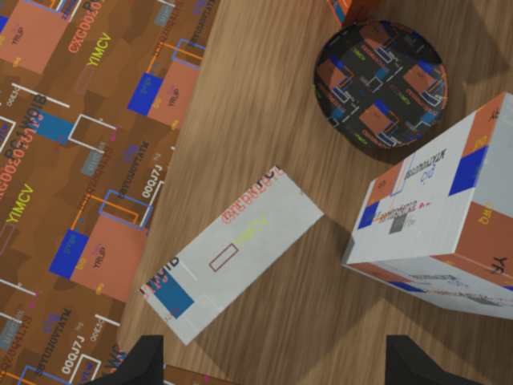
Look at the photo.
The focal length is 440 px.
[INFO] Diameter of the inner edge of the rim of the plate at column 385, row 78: 134 mm
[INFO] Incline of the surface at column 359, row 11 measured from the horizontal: 90 degrees
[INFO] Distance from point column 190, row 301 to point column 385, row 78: 291 mm
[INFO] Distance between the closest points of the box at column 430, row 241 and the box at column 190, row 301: 37 mm
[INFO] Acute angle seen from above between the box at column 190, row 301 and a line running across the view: 43 degrees
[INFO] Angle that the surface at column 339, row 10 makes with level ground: 90 degrees
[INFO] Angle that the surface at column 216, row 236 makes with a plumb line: 90 degrees
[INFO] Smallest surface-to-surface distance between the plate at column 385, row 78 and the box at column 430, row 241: 31 mm
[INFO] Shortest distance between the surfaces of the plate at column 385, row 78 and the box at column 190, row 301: 74 mm
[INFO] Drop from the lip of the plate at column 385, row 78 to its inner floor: 11 mm
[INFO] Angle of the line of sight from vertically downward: 11 degrees
